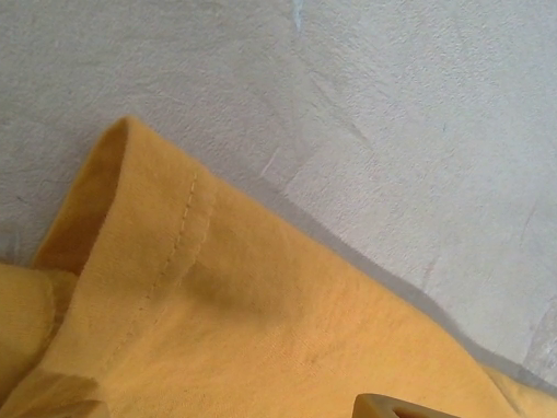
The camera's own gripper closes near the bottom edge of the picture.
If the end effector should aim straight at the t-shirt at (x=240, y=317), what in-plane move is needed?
Right 0.3 cm, up 1.3 cm
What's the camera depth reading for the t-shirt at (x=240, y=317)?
10.6 cm
